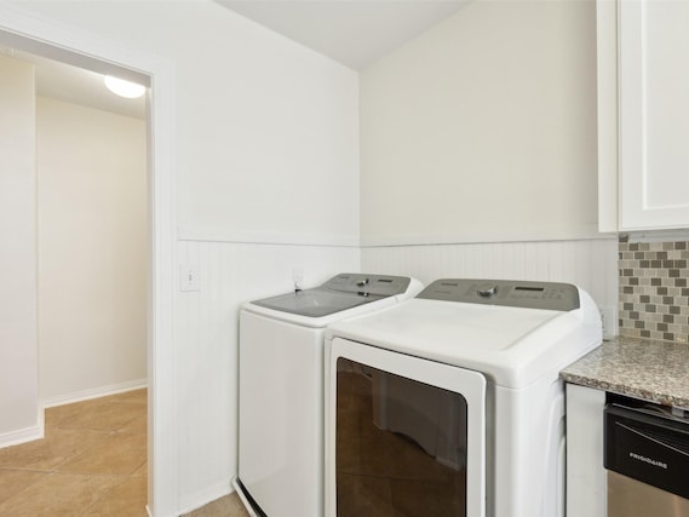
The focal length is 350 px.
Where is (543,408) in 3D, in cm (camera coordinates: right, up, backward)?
(50, -38, -84)

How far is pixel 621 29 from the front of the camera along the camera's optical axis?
108cm

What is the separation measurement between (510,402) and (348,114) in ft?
7.09

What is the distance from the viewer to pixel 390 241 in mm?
2217

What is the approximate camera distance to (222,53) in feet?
6.06

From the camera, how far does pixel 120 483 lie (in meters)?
1.89

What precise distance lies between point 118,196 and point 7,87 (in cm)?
107

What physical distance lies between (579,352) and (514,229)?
71 cm

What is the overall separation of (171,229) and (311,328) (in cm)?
88

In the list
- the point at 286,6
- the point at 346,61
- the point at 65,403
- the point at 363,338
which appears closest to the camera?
the point at 363,338

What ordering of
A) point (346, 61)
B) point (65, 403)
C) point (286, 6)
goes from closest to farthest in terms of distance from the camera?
point (286, 6) < point (346, 61) < point (65, 403)

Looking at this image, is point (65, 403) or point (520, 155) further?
point (65, 403)

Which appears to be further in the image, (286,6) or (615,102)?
(286,6)

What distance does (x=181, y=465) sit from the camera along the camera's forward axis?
168 cm

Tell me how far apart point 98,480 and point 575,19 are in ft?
10.5

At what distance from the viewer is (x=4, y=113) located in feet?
7.79

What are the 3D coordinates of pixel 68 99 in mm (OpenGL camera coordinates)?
(-2272, 1312, -2992)

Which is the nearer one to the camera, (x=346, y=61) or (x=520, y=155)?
(x=520, y=155)

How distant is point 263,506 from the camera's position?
61.3 inches

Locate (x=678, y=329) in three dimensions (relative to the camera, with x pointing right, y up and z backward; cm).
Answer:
(120, -26, -119)

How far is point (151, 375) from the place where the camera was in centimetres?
164

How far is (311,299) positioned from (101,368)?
2.51m

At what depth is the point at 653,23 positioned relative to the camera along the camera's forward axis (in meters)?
1.03
